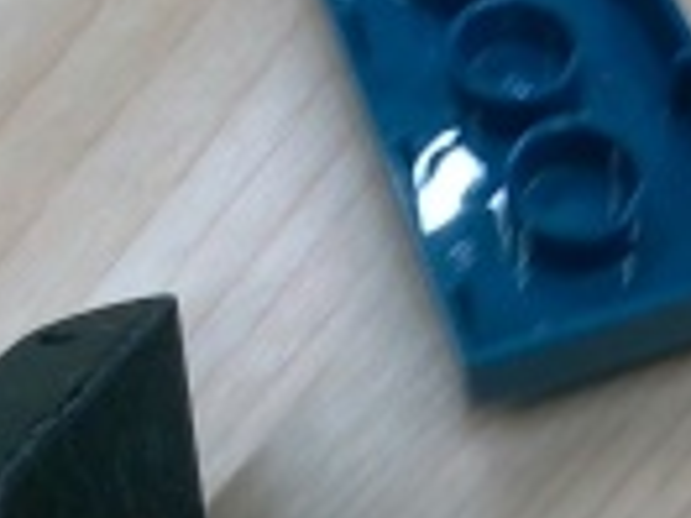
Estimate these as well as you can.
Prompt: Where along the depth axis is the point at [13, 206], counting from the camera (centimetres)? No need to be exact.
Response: 12cm.

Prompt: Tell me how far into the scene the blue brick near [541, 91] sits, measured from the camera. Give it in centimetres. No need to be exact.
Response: 10cm.

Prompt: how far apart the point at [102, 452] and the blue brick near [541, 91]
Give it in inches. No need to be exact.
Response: 2in.

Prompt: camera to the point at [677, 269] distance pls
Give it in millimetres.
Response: 99mm.

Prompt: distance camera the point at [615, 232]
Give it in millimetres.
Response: 97mm.

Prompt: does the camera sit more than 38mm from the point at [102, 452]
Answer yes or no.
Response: Yes.

